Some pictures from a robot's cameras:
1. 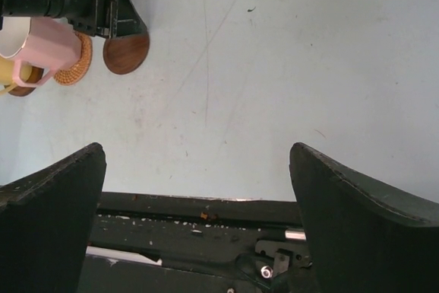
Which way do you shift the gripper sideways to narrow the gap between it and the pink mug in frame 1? left
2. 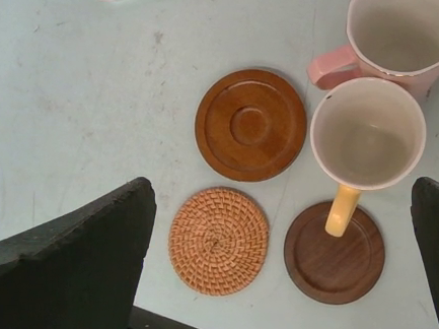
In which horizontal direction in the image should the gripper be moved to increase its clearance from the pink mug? left
